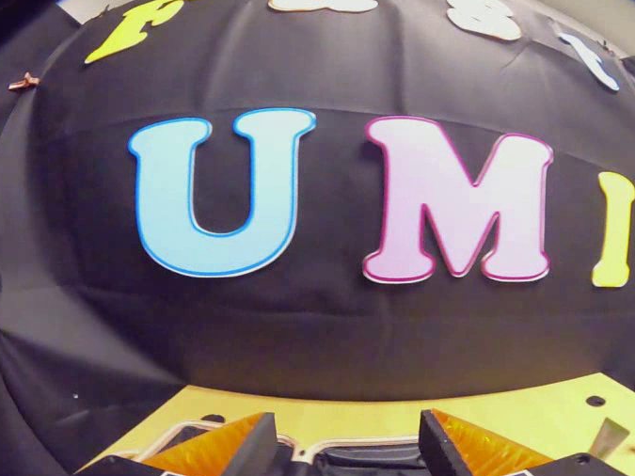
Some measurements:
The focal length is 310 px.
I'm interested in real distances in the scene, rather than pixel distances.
Please compute the straight-line distance between point (500, 404) and point (336, 148). A rough figure will do. Write numbers in words.
=> Twenty-seven inches.
From where this photo was taken, how far away is point (480, 372)? A rough figure will do. Write numbers in words.
=> Nineteen inches.
Compute the depth of point (336, 148) in camera coordinates. A rough figure will do. Write numbers in words.
=> Eighteen inches.
Can you tell how far point (484, 303) is from the camera? A rough figure will do. Write numbers in words.
=> Eighteen inches.
Give the depth of point (479, 162) relative to the camera. A rough figure will do. Write numbers in words.
=> Eighteen inches.
the depth at point (214, 87)? A rough figure will do. Write numbers in words.
=> Nineteen inches.
What is the Euclidean distance between point (484, 303) and point (480, 372)? A rough figure will do. Write numbers in words.
=> Seven inches.
What distance separates point (238, 336) from the camera? A rough figure will do. Write numbers in words.
=> Twenty-one inches.
